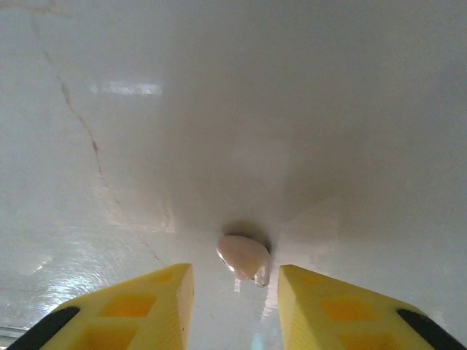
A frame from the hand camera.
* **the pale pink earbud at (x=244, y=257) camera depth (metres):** 0.10
